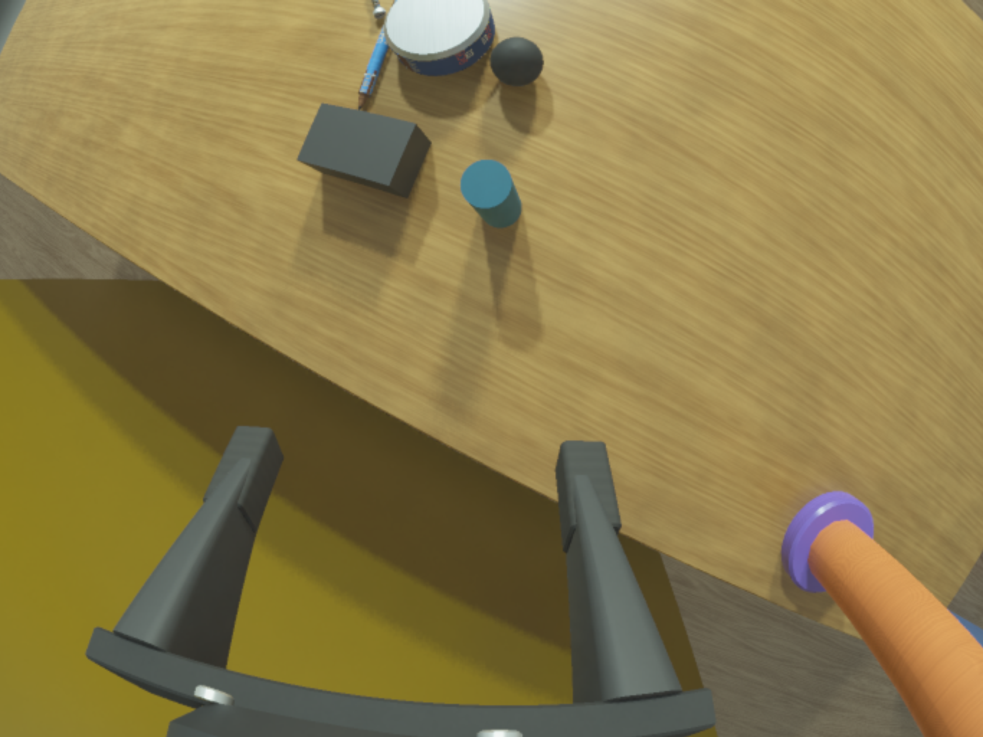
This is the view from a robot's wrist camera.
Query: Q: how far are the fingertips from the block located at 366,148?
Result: 28.0 centimeters in a straight line.
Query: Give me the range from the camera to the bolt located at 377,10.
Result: Its depth is about 30.2 centimeters.
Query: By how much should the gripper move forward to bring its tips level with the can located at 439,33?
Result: The can located at 439,33 is 31.9 centimeters ahead.
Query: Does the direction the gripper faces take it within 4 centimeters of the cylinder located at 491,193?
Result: yes
